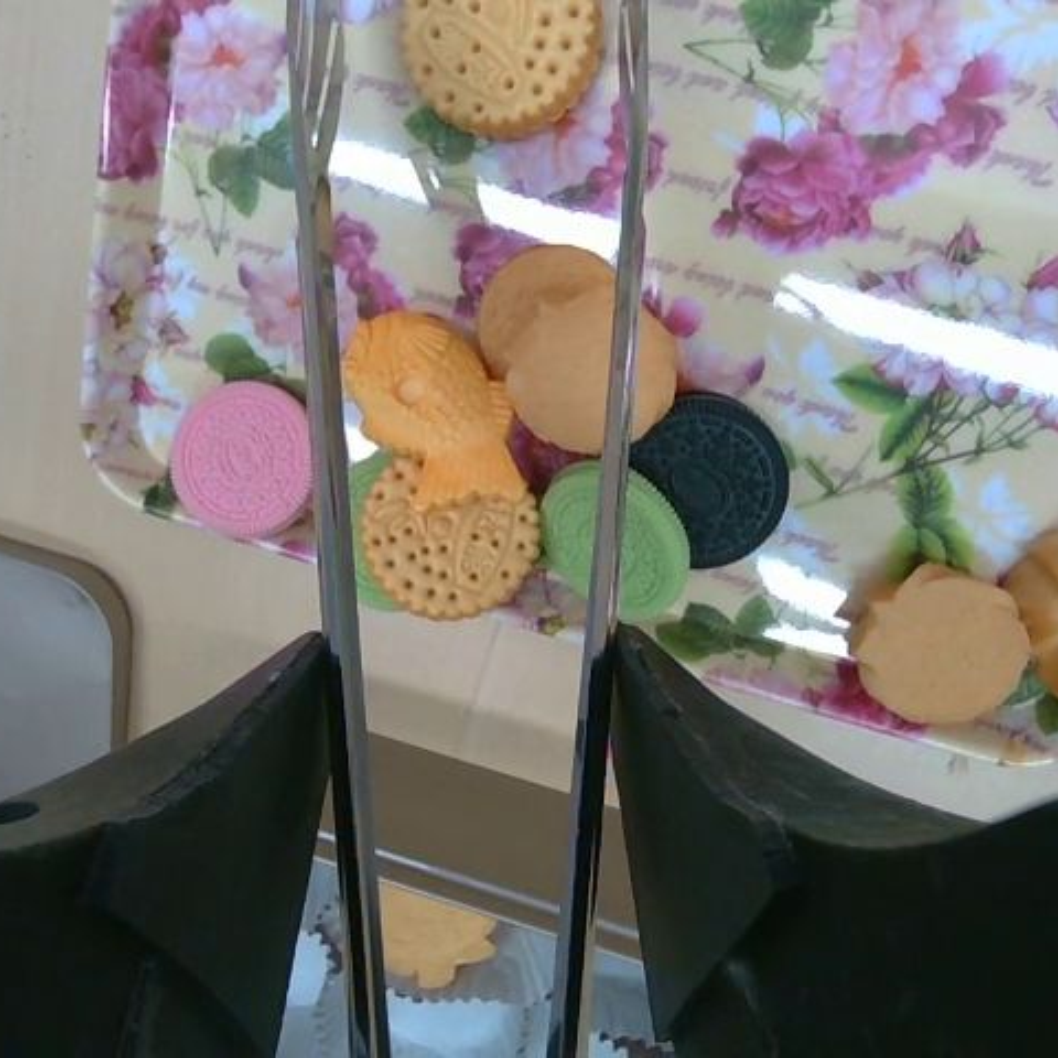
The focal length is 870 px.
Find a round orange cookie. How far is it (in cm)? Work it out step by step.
Pixel: (501, 67)
Edges: (408, 69), (596, 69)
Apparent size = 596 - 408 = 188 px
Real size ≈ 4.5 cm
Depth = focal length × real size / apparent size = 870 × 4.5 / 188 = 20.8 cm
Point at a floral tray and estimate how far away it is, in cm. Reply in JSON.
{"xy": [887, 263], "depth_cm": 21.1}
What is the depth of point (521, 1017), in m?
0.284
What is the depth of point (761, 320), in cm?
22.0
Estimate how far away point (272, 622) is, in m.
0.277
